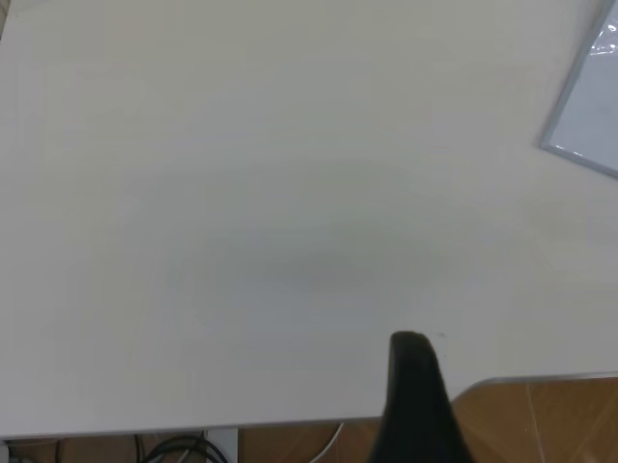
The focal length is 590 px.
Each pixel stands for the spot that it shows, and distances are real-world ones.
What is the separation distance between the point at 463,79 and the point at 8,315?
0.457 meters

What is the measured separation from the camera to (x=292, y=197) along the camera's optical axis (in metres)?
0.524

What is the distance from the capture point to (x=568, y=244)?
1.657ft

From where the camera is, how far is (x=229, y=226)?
51.1cm

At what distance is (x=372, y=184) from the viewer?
53.0 centimetres

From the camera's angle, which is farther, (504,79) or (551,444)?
(551,444)

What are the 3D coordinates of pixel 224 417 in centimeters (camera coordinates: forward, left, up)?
(44.1, 6.8, -13.3)

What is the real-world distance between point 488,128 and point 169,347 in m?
0.346

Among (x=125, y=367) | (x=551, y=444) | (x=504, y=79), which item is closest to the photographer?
(x=125, y=367)

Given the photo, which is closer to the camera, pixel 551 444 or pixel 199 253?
pixel 199 253

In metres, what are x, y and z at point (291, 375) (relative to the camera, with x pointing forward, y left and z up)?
(0.455, 0.019, -0.106)

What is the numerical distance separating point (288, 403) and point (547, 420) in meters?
0.952

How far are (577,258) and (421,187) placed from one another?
0.467 feet

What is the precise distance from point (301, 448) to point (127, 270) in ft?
2.716

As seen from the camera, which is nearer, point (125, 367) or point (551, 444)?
point (125, 367)

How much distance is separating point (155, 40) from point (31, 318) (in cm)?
29.7

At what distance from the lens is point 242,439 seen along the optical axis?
3.981 feet

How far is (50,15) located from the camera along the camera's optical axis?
1.994 feet

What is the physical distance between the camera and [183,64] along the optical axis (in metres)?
0.585

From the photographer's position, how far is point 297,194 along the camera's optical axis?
20.66 inches

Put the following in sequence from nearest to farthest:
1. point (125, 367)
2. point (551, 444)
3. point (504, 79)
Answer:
point (125, 367), point (504, 79), point (551, 444)

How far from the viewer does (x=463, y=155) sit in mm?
543

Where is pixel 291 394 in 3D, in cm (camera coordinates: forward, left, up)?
(45.0, 1.9, -11.8)
